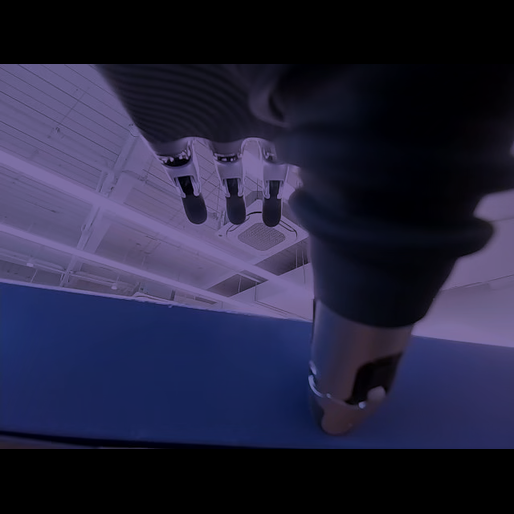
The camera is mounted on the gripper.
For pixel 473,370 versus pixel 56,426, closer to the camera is pixel 56,426.
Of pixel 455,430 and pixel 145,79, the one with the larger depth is pixel 455,430.
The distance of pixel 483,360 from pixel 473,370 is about 0.011 metres.
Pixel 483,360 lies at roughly 0.116 metres from the camera.
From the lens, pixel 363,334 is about 0.064 metres away.
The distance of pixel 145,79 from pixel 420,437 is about 0.140 metres.
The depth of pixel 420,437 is 0.085 metres.
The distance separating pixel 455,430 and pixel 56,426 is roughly 0.131 metres.
